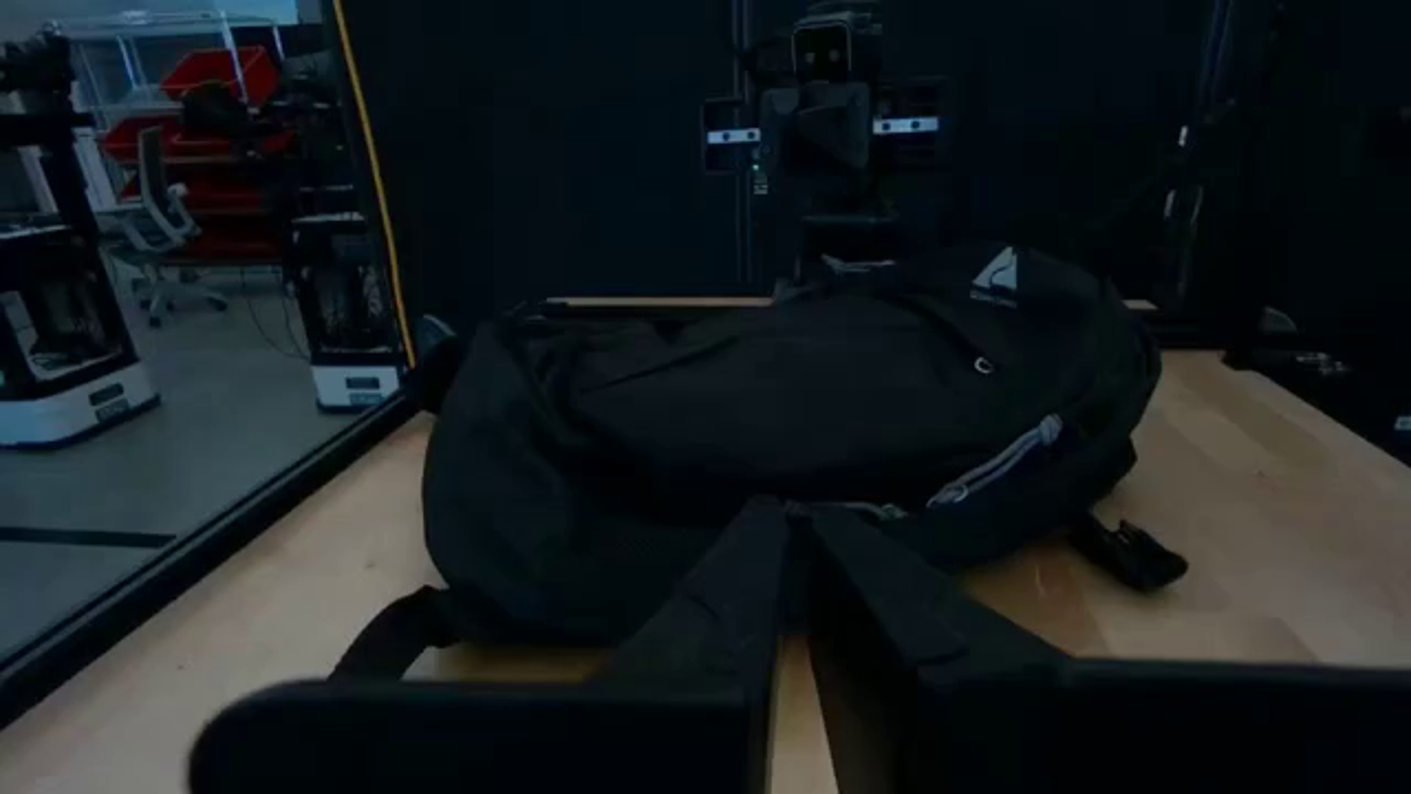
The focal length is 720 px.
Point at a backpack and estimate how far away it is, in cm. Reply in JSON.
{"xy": [922, 398], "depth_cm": 34.9}
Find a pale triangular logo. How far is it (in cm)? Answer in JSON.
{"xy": [997, 276], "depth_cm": 39.8}
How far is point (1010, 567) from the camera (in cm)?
38.3
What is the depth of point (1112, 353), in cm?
37.7
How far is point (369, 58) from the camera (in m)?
1.39
